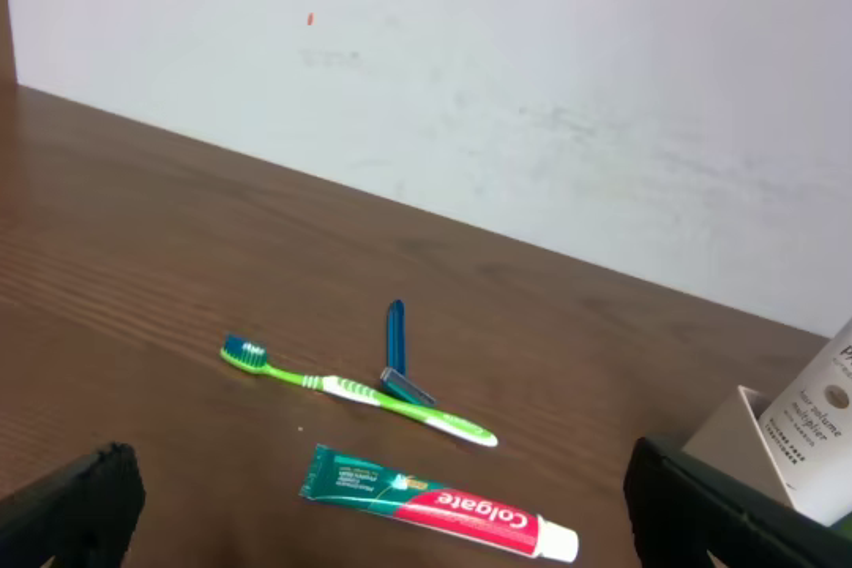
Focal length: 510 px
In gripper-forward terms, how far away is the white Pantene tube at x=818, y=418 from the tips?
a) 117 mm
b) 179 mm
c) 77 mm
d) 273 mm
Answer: a)
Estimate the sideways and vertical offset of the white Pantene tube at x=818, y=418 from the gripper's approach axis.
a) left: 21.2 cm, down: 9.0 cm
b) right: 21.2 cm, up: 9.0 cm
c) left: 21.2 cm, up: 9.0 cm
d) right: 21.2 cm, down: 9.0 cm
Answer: d)
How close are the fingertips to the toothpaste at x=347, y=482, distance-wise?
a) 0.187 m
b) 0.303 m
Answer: a)
